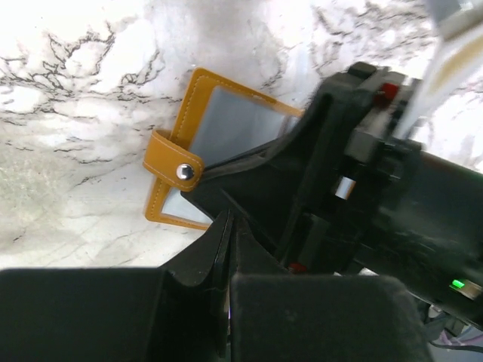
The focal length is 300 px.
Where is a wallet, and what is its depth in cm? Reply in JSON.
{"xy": [225, 118], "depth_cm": 18.7}
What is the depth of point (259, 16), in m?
0.18
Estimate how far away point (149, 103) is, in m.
0.17
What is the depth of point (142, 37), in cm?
16.0
